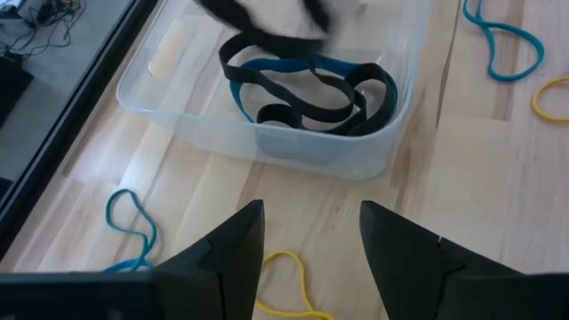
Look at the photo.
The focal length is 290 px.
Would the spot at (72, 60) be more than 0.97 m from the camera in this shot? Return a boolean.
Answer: true
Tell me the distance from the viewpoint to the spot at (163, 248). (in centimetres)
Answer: 23.7 cm
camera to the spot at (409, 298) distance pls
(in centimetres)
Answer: 7.2 cm
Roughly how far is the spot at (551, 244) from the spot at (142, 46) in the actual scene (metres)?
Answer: 0.427 m
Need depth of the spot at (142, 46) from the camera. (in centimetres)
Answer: 35.5 cm
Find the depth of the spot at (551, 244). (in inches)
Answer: 6.4 in
